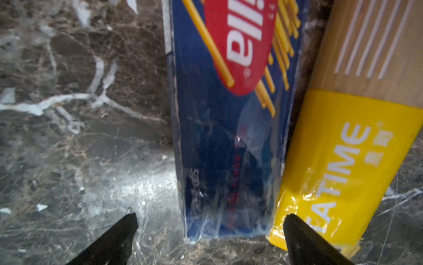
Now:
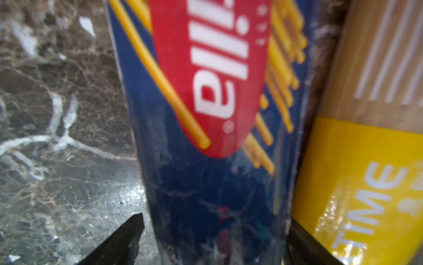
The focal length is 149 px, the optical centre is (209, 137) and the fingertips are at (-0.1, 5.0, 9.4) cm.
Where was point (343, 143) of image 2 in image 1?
[325, 108]
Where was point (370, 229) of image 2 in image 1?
[344, 178]
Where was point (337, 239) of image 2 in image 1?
[319, 188]
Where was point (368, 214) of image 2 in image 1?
[343, 165]
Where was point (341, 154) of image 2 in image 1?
[323, 117]
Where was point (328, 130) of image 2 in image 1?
[314, 99]
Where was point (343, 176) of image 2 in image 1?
[324, 135]
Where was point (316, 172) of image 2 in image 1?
[305, 133]
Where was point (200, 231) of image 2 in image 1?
[220, 153]
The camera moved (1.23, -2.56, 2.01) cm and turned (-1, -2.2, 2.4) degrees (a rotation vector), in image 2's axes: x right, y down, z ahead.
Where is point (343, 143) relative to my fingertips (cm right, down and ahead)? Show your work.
In image 1: (325, 108)
Lens distortion: small
Without the rotation = (325, 108) rotated by (1, 2.2, -2.4) degrees = (334, 99)
Disparity in y = 99 − 143 = -44 px
Pixels from centre = 99 − 137 = -38 px
Depth = (focal length × move down − pixels from centre × move ahead) ÷ disparity = (149 × (-2.56) − (-38) × 2.01) ÷ (-44) = (-381.44 − (-76.38)) ÷ (-44) = -305.06 ÷ (-44) = 6.9 cm
Right of the camera = (x − centre x) × depth ÷ focal length = (343 − 209) × 6.9 ÷ 149 = 6.2 cm
Down from the camera = (y − centre y) × depth ÷ focal length = (143 − 137) × 6.9 ÷ 149 = 0.3 cm
From the fingertips = (right, down, depth) − fingertips = (6.2, 0.3, 6.9) − (-0.1, 5.0, 9.4) = (6.3, -4.7, -2.5) cm
Between the fingers? no
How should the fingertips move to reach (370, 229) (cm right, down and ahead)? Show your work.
In image 1: (344, 178)
Lens distortion: small
Without the rotation = (344, 178) rotated by (1, 2.2, -2.4) degrees = (356, 171)
Disparity in y = 171 − 229 = -58 px
Pixels from centre = 171 − 137 = 34 px
Depth = (focal length × move down − pixels from centre × move ahead) ÷ disparity = (149 × (-2.56) − 34 × 2.01) ÷ (-58) = (-381.44 − 68.34) ÷ (-58) = -449.78 ÷ (-58) = 7.8 cm
Right of the camera ≈ 8.5 cm
Down from the camera ≈ 4.5 cm
From the fingertips = (right, down, depth) − fingertips = (8.5, 4.5, 7.8) − (-0.1, 5.0, 9.4) = (8.6, -0.5, -1.6) cm
Between the fingers? no
